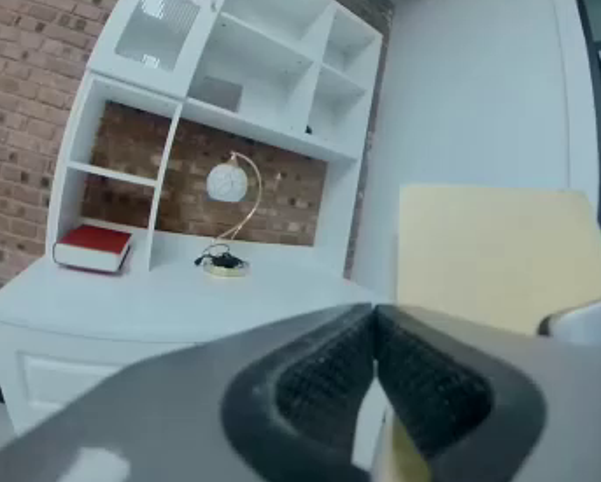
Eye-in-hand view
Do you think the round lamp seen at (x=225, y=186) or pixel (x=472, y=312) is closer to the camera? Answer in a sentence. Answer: Pixel (x=472, y=312) is closer.
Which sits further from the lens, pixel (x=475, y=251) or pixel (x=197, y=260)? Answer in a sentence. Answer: That would be pixel (x=197, y=260).
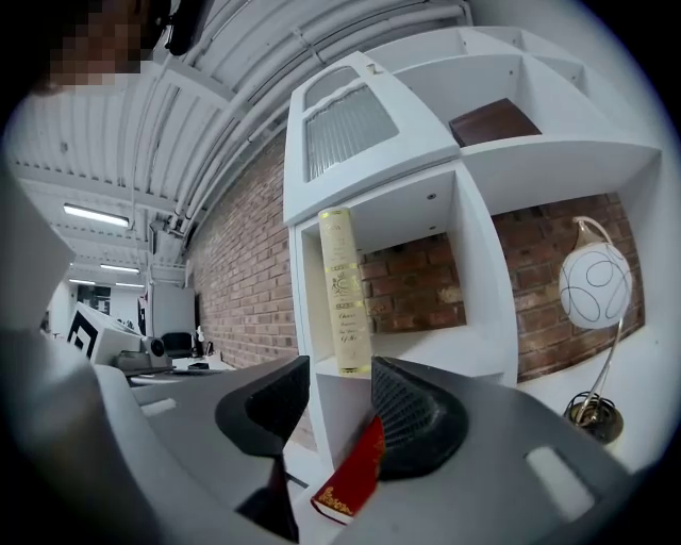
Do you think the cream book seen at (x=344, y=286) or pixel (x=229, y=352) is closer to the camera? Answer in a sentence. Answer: The cream book seen at (x=344, y=286) is closer.
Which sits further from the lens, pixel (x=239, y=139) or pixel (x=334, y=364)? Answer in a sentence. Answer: That would be pixel (x=239, y=139).
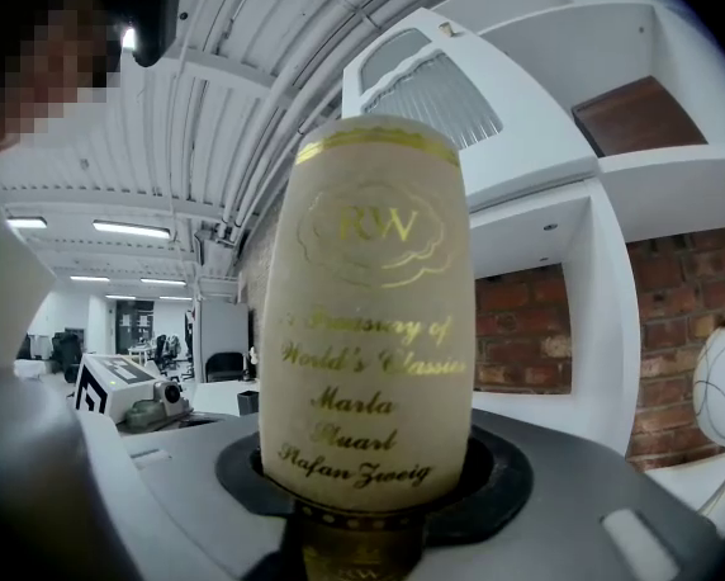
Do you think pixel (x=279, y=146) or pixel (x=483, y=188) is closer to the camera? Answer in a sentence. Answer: Pixel (x=483, y=188) is closer.
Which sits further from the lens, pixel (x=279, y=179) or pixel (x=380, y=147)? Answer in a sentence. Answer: That would be pixel (x=279, y=179).
